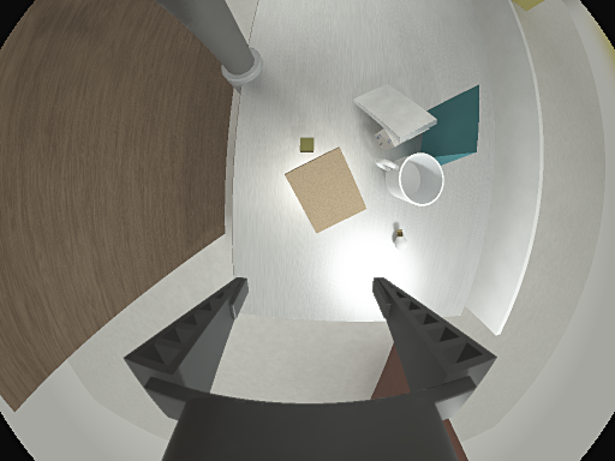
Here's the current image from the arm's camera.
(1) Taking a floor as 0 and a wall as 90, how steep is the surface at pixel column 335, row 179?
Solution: about 10 degrees
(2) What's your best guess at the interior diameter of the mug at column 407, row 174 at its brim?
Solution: about 8.7 cm
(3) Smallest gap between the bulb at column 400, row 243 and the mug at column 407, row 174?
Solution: about 6.3 cm
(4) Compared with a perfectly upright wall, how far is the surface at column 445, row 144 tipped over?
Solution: about 0 degrees
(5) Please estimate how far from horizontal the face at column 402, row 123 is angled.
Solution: about 40 degrees
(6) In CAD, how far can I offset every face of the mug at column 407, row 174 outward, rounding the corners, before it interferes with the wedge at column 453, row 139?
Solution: about 1.2 cm
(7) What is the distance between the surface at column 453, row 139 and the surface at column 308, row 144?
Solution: about 26.2 cm
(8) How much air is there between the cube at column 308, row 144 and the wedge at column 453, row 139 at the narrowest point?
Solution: about 22.8 cm
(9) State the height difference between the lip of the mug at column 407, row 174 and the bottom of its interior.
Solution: about 8.2 cm
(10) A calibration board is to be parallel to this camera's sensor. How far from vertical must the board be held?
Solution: about 77 degrees
